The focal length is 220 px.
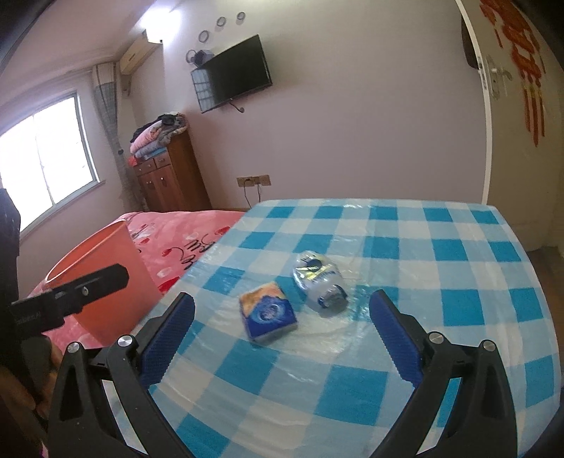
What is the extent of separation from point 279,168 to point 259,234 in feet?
4.265

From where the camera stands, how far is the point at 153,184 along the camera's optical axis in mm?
2063

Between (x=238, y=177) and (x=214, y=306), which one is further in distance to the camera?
(x=238, y=177)

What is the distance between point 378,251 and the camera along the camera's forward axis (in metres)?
0.306

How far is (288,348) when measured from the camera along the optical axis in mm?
207

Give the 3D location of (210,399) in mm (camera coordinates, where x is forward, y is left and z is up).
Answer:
(163, 75, -169)

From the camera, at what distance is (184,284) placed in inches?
13.34

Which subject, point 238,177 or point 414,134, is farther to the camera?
point 238,177

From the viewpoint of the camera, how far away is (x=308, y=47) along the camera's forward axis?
3.271 feet

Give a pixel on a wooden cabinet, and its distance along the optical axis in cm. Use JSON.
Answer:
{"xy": [169, 176], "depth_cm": 186.0}

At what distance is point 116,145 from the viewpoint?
6.344ft

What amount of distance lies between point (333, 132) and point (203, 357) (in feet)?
4.613

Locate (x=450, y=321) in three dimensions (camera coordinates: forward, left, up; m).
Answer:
(0.171, -0.182, -0.096)

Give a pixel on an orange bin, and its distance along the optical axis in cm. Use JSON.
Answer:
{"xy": [130, 299], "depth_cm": 27.3}

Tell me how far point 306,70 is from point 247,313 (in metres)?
1.445

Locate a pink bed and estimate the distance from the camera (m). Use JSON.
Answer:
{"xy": [183, 239], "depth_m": 0.734}

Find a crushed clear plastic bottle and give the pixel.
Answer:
(320, 281)

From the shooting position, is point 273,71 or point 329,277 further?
point 273,71

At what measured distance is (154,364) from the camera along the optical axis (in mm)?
62

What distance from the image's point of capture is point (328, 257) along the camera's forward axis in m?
0.323

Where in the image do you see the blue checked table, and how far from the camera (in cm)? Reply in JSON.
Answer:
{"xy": [440, 268], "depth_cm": 23.8}

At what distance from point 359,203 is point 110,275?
44.6cm
